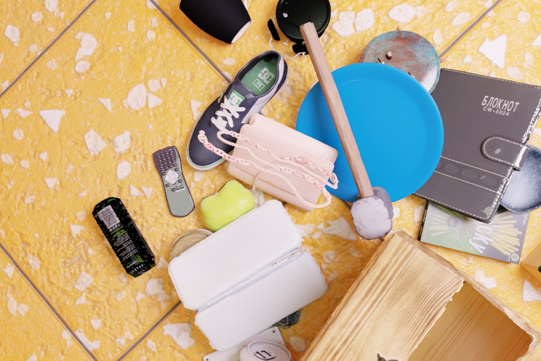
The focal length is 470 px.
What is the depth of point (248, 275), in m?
0.678
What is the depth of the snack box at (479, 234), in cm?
73.3
